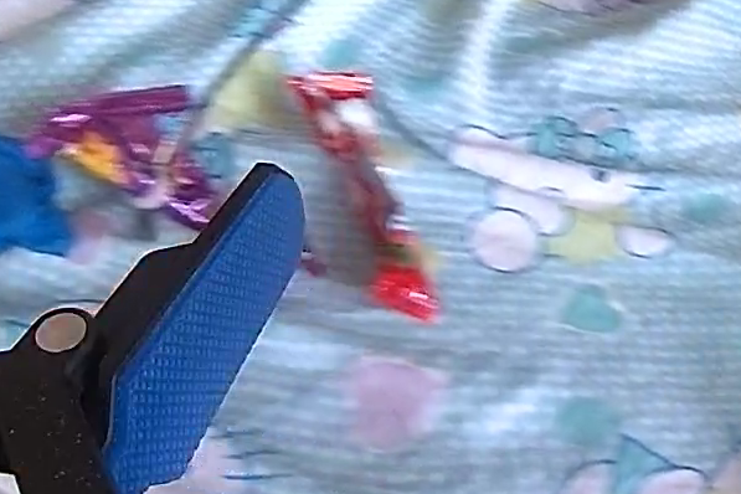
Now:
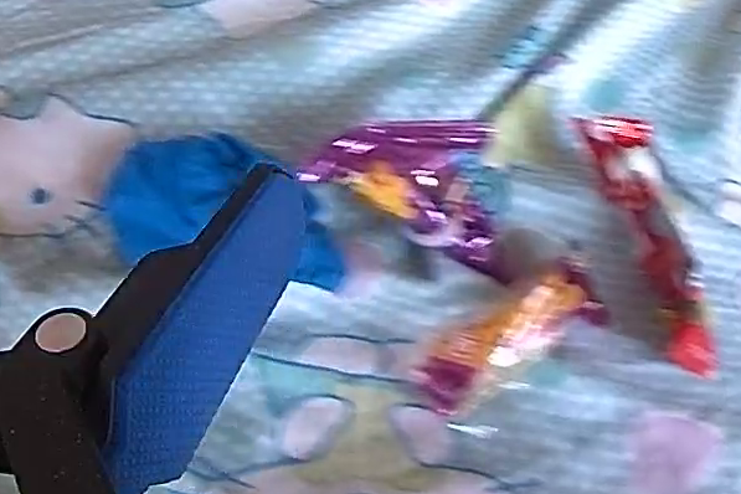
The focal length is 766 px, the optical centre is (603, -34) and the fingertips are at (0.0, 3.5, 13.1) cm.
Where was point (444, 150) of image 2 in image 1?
[149, 116]
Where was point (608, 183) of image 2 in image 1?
[323, 136]
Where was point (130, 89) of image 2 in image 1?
out of view
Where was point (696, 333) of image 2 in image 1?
[411, 277]
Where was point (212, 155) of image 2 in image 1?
out of view
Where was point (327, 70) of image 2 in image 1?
[76, 59]
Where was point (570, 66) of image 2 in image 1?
[298, 29]
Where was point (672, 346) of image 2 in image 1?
[376, 290]
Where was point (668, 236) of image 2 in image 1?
[374, 182]
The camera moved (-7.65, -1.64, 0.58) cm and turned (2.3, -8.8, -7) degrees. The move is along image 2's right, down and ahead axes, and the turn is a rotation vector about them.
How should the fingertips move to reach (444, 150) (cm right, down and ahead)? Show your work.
In image 1: (149, 116)
Lens distortion: too large to triangulate
Estimated depth ≈ 25.0 cm
Right of the camera ≈ -5.4 cm
Down from the camera ≈ 6.2 cm
Offset = (right, down, depth) - fingertips = (-5.4, 6.2, 25.0) - (0.0, 3.5, 13.1) = (-5.4, 2.7, 11.9) cm
Between the fingers? no
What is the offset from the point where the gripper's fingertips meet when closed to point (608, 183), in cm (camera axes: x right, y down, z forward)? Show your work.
In image 1: (323, 136)
Lens distortion: too large to triangulate
Estimated depth ≈ 29.3 cm
Right of the camera ≈ 0.2 cm
Down from the camera ≈ 8.5 cm
Offset = (right, down, depth) - fingertips = (0.2, 8.5, 29.3) - (0.0, 3.5, 13.1) = (0.2, 5.0, 16.2) cm
Between the fingers? no
